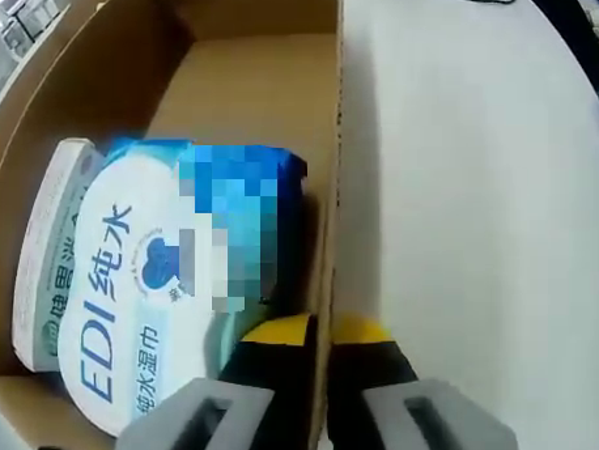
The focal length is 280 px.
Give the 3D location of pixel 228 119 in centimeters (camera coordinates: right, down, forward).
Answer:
(-4.6, -6.6, 16.3)

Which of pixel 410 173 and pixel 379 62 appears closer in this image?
pixel 410 173

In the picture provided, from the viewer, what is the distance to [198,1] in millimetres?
153

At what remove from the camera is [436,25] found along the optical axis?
183 mm

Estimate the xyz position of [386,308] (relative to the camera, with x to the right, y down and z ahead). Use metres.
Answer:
(0.042, 0.042, 0.128)

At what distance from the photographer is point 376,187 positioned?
0.145 m

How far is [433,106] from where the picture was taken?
0.157 metres

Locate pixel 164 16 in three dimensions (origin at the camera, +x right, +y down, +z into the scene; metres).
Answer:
(-0.115, -0.165, 0.157)

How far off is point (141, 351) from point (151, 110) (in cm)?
17.2

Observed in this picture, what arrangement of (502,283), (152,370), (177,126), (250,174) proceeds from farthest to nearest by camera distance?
(177,126)
(502,283)
(250,174)
(152,370)

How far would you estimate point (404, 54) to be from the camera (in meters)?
0.173

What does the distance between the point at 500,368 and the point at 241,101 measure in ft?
0.756

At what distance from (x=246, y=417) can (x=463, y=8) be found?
0.367 m

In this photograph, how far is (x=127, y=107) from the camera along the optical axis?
5.93 inches

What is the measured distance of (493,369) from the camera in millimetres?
109

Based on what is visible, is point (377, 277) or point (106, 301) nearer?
point (106, 301)

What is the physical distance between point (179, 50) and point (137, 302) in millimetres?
214

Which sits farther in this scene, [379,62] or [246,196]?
[379,62]

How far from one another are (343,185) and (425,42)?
6.13 inches

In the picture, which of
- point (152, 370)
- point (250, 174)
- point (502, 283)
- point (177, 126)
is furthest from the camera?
point (177, 126)

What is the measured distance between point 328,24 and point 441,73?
0.096 meters

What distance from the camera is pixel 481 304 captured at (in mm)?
121

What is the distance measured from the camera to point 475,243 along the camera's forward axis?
13.0 cm
